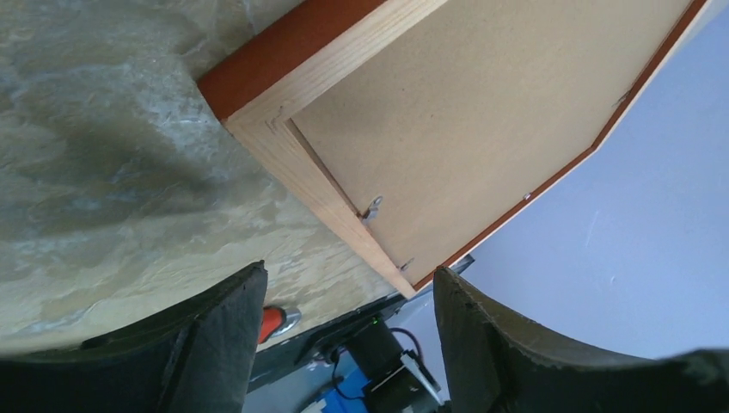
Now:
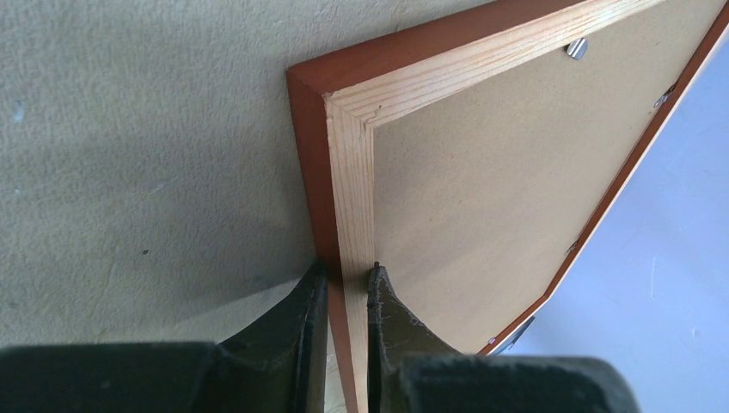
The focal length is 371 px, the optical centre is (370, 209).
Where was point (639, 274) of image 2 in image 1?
[580, 225]
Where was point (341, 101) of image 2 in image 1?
moved
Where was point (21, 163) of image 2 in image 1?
out of view
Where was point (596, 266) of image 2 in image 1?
[543, 215]
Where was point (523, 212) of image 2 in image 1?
[589, 58]
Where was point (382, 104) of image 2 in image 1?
moved
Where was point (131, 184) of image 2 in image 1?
out of view
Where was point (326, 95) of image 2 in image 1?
moved
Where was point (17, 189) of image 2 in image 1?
out of view
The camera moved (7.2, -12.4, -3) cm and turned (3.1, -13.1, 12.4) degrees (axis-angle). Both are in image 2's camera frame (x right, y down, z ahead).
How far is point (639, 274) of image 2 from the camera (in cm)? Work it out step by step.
Match in image 1: (580, 225)
Lens distortion: small
With the camera's turn undone = (580, 225) rotated by (-3.1, 13.1, -12.4) degrees = (711, 186)
Disparity in y = 186 - 274 = -88 px
Pixels from centre = 186 - 209 = -23 px
Depth = (focal length · move down - pixels from centre · move ahead) / disparity = (371 · (-12.4) - (-23) · (-3)) / (-88) = (-4600.4 - 69) / (-88) = -4669.4 / (-88) = 53.1 cm
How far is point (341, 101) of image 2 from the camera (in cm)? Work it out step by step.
Match in image 1: it moved, so can't triangulate
Depth by eye ≈ 8.3 cm
